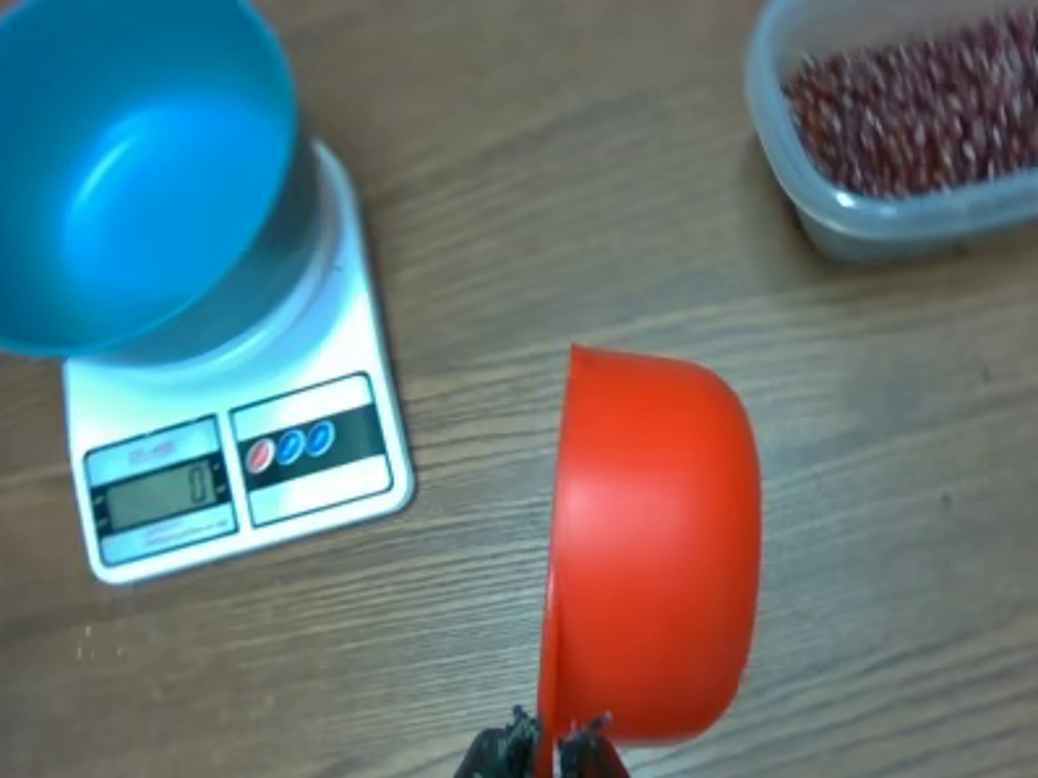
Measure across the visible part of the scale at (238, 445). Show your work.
True size ≈ 15.6 cm
Edges: (65, 395), (382, 330)
Size in the image = √((382 - 65)² + (395 - 330)²) = 324 px
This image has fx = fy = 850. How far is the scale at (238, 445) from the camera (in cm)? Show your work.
Distance from the camera = focal length · true size / size in the image = 850 · 15.6 / 324 = 40.9 cm
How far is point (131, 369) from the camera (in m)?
0.376
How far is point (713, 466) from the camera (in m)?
0.120
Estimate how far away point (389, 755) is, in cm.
36.2
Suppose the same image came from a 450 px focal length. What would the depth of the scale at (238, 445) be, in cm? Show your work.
Distance from the camera = focal length · true size / size in the image = 450 · 15.6 / 324 = 21.7 cm
